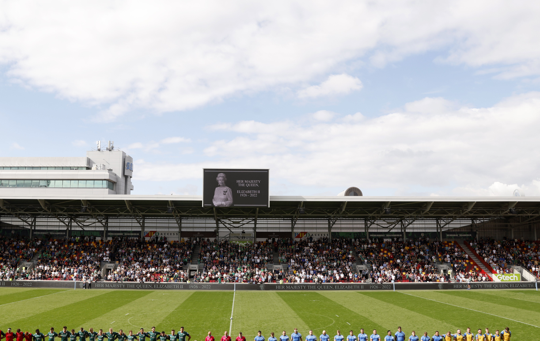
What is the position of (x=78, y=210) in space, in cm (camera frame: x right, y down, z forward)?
(-2423, 504, 5338)

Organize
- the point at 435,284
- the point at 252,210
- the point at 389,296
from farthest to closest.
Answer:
1. the point at 252,210
2. the point at 435,284
3. the point at 389,296

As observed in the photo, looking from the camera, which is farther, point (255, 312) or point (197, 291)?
point (197, 291)

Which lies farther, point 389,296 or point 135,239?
point 135,239

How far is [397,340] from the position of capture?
17885 millimetres

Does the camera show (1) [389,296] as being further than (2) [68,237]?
No

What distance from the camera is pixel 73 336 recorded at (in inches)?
703

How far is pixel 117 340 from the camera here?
18.3m

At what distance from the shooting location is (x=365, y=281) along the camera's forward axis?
45.4 metres

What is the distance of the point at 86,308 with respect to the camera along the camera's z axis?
29.1m

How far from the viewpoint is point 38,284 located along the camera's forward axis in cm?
4272

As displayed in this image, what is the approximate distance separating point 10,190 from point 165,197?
23024 mm

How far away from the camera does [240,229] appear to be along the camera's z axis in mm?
57938

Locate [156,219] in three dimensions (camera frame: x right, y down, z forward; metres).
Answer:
(-15.28, 6.62, 57.37)

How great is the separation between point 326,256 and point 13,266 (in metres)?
36.9

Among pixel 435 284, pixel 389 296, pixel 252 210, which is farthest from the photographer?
pixel 252 210

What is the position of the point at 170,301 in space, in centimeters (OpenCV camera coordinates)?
(-785, 1027, 3365)

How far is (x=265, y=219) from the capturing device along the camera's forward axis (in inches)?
2304

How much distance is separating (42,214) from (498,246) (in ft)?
194

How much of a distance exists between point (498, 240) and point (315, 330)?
46.2 metres

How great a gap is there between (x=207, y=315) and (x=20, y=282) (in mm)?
26495

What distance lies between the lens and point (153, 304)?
3155 cm

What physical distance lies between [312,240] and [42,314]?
37367mm
